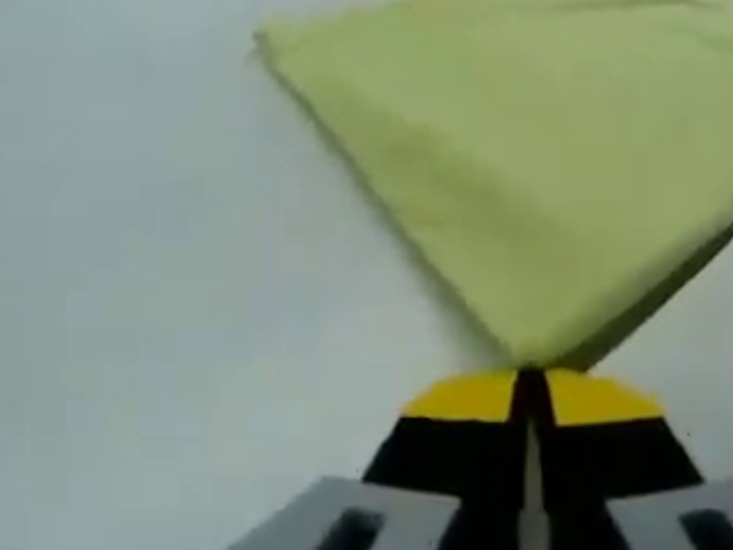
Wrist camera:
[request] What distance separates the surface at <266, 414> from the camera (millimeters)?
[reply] Close to 132 mm.
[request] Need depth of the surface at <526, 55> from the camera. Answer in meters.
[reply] Estimated at 0.210 m.
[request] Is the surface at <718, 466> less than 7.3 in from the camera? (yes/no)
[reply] Yes.
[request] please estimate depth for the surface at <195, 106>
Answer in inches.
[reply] Estimated at 8.3 in.
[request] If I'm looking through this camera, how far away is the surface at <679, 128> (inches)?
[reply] Roughly 6.8 in from the viewpoint.
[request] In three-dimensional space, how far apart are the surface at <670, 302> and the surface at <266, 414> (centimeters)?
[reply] I'd say 13.0 cm.
